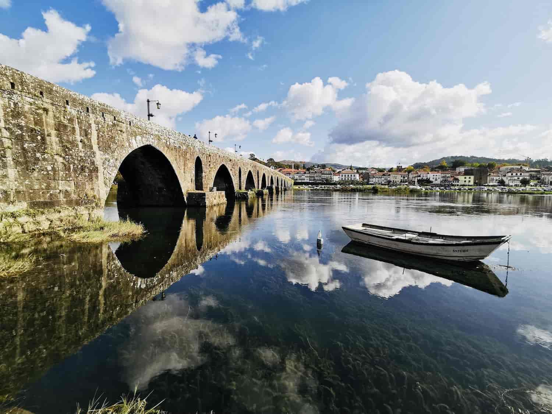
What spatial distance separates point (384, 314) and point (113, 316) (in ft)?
20.0

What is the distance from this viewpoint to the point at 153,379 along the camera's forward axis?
3672 mm

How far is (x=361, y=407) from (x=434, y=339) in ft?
8.59

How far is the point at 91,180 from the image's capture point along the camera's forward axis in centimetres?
1244

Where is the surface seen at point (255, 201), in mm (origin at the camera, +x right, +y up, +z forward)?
(-3124, 788, 37500)

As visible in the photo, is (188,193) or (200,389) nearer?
(200,389)

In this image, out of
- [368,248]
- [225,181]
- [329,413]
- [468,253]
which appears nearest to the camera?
[329,413]

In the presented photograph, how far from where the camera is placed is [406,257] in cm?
1064

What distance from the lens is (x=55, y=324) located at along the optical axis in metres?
4.72

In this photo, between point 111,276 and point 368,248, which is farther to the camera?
point 368,248

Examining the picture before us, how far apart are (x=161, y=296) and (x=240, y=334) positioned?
8.51 feet

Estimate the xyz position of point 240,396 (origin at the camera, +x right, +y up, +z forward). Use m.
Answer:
(-0.50, -2.69, 3.49)

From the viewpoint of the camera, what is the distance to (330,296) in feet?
22.2

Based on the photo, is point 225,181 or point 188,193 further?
point 225,181

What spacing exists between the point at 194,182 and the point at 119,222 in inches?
600

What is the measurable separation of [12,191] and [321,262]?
11.8 m

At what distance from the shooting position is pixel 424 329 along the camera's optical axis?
5371mm

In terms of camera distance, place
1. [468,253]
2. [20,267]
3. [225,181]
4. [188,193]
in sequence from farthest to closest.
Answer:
[225,181] → [188,193] → [468,253] → [20,267]

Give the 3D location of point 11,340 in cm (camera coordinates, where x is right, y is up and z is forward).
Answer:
(-452, -228, 419)

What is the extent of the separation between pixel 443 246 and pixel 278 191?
68.3m

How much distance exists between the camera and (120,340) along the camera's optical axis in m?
4.46

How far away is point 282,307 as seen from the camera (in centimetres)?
604

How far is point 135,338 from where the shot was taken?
4.54 m
